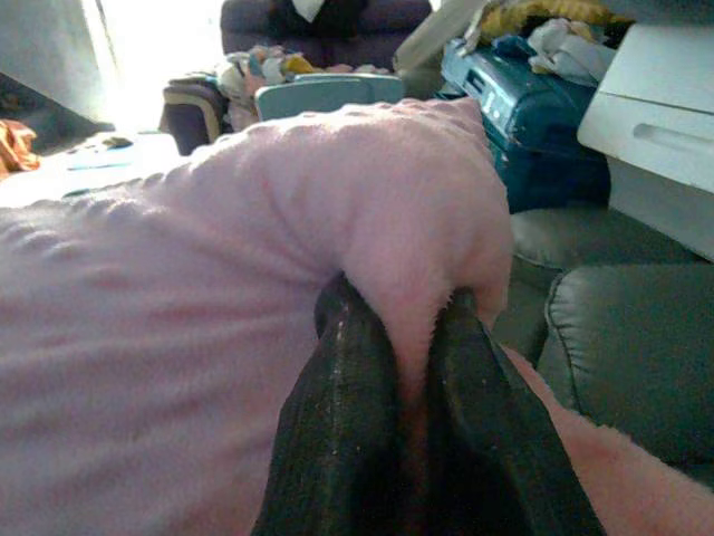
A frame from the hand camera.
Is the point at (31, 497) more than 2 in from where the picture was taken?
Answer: yep
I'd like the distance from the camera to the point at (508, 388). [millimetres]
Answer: About 64 mm.
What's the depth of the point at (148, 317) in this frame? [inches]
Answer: About 4.1 in.
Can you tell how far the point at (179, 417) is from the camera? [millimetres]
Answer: It's roughly 89 mm from the lens.
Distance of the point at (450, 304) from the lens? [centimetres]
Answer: I'd estimate 7.7 cm.
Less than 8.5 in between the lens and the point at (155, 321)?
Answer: yep
